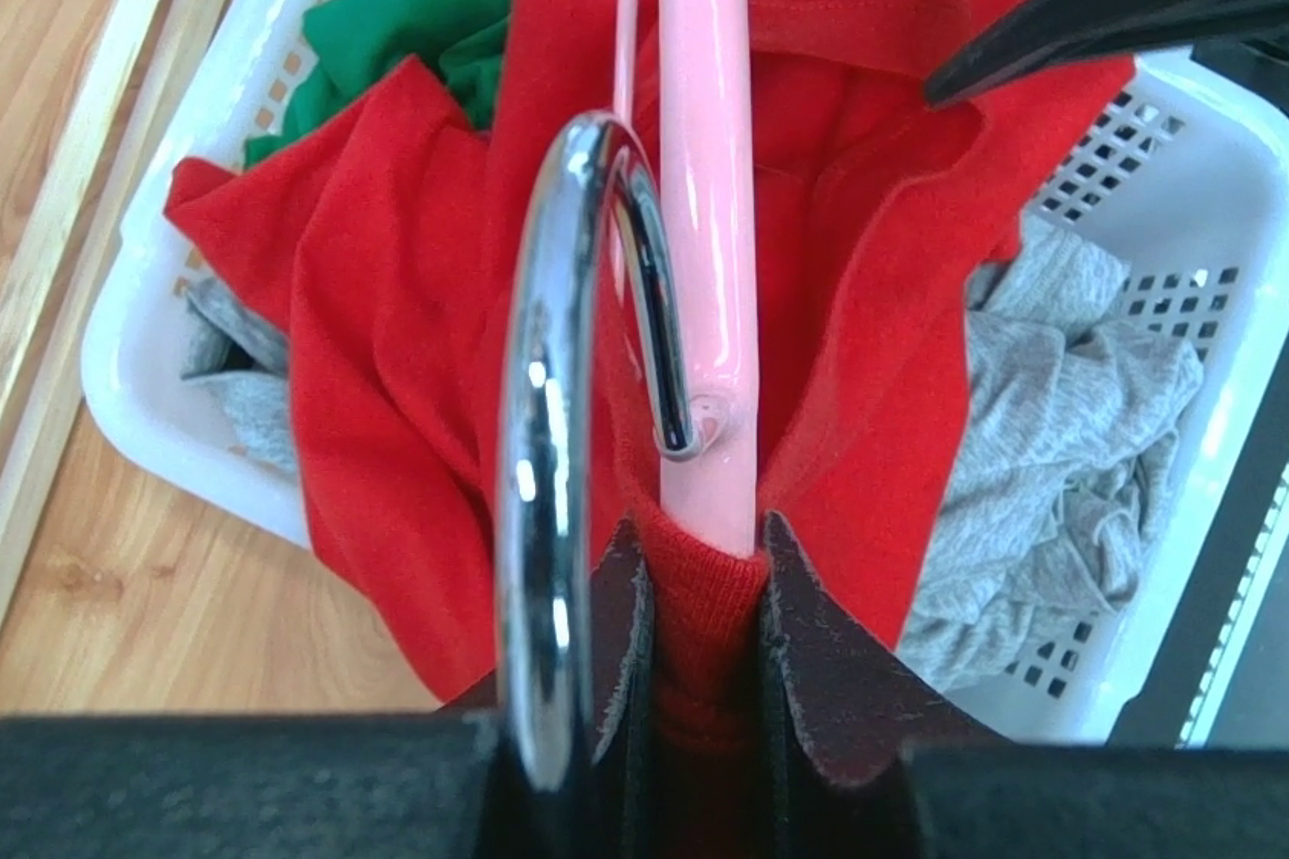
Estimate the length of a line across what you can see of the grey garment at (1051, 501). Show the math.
Real span ≈ 14.2 cm
Edge pixels: (1022, 646), (1102, 251)
Apparent span = √((1102 - 1022)² + (646 - 251)²) = 403 px
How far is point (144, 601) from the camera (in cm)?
40.1
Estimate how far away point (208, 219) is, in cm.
28.9
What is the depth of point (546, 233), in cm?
7.0
